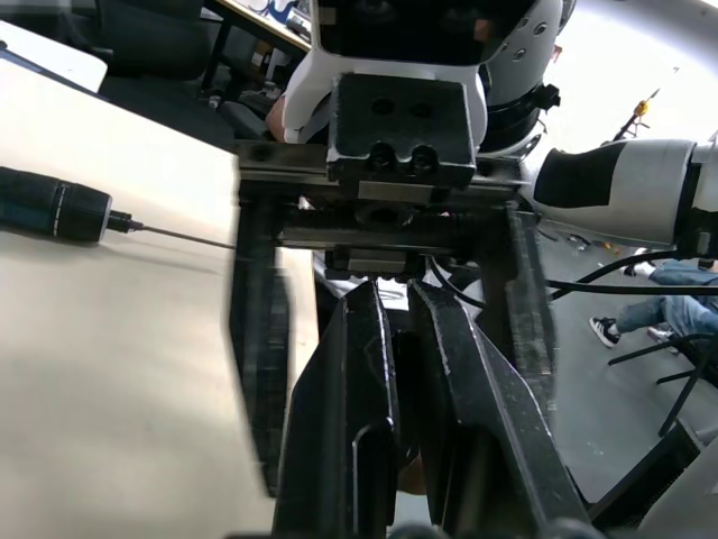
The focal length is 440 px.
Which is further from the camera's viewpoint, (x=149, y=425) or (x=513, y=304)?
(x=149, y=425)

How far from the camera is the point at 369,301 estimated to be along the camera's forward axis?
0.252ft

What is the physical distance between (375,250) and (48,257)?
0.266 metres

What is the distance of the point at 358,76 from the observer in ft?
0.344

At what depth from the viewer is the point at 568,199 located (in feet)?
0.938

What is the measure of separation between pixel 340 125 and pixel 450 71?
33mm

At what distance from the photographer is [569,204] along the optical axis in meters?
0.286

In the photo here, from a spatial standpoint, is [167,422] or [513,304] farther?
[167,422]

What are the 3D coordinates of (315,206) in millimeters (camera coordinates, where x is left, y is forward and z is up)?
(13, 136, 18)

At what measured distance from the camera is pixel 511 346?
0.105 m

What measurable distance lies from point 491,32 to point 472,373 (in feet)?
0.264

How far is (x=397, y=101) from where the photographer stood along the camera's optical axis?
0.106 m

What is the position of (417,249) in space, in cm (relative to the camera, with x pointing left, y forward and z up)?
(-1.9, 14.1, 0.5)

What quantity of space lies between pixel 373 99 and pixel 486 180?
0.040m

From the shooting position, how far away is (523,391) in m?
0.064

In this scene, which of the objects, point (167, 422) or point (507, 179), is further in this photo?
point (167, 422)

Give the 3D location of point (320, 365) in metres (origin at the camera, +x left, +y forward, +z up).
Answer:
(0.006, 0.066, -0.015)

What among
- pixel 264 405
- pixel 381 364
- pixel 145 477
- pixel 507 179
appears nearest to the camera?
pixel 381 364

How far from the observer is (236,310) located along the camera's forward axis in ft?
0.372

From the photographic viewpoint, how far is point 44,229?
0.302 metres

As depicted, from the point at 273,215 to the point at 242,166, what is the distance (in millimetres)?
16

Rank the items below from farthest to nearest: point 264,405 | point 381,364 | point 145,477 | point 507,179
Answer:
point 145,477, point 507,179, point 264,405, point 381,364

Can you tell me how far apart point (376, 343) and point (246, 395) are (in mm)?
49
